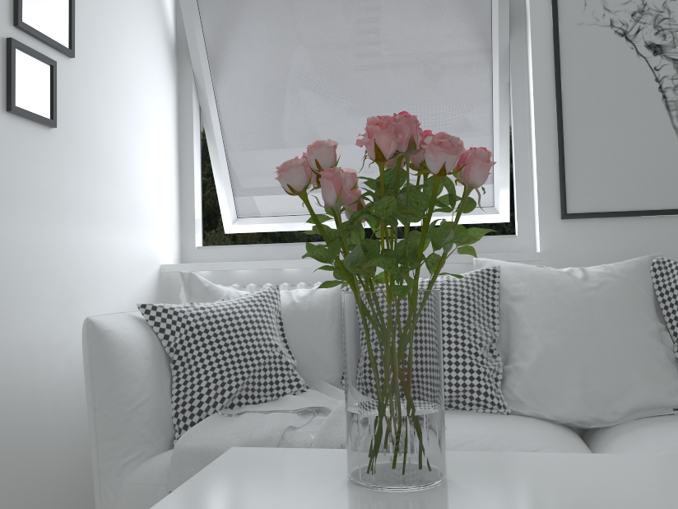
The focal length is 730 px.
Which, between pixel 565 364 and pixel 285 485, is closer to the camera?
pixel 285 485

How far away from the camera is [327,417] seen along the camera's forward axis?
5.93 feet

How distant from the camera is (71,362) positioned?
7.03ft

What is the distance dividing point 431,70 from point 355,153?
18.9 inches

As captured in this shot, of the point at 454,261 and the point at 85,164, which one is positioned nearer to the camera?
the point at 85,164

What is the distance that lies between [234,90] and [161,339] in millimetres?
1408

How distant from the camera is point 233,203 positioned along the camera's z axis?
132 inches

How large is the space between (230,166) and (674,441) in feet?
7.07

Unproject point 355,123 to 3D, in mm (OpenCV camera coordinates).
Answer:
(71, -558, 3099)

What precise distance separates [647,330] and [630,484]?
1039 mm

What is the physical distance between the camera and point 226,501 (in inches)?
43.2

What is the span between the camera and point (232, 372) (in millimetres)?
2048

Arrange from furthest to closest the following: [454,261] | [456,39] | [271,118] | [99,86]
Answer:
[271,118] → [456,39] → [454,261] → [99,86]

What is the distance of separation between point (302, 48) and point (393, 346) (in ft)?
6.90

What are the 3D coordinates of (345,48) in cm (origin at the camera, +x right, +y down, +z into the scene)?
(2, -84, 296)

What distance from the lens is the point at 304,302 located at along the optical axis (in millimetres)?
2371

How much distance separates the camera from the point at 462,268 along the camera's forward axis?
2702 millimetres

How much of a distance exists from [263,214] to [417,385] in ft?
7.58

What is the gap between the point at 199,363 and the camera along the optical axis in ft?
6.63

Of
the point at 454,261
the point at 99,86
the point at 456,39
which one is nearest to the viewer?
the point at 99,86

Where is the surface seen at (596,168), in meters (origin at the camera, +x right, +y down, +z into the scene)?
(0.92, -0.31, 2.63)

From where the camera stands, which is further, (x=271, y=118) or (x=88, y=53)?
(x=271, y=118)

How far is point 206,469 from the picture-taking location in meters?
1.29
